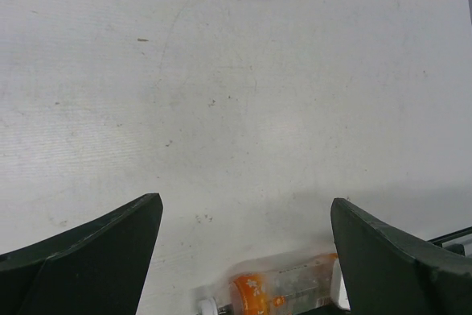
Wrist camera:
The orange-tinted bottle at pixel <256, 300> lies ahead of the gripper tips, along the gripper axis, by 3.2 cm.
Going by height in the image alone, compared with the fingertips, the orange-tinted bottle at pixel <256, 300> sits lower.
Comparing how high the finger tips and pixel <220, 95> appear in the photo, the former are lower.
